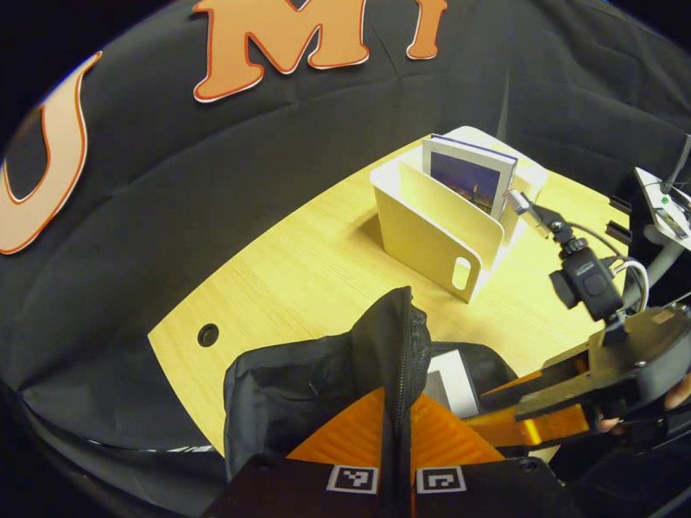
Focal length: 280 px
### The black schoolbag seen at (x=321, y=373) is how far from the camera? Roughly is fine. Spell it out.
Thirty-five centimetres

### Is the bookshelf seen at (x=434, y=225) less than 80 centimetres out from the lens?
Yes

### depth from camera for the surface at (x=221, y=147)
Roughly is fine. Spell it out.
Forty-six centimetres

### What's the distance to the surface at (x=389, y=467) from the camera position? Roughly is fine. Spell it out.
Six centimetres

### Taking 30 centimetres as the threshold, is the surface at (x=259, y=148) beyond it from the camera?
Yes

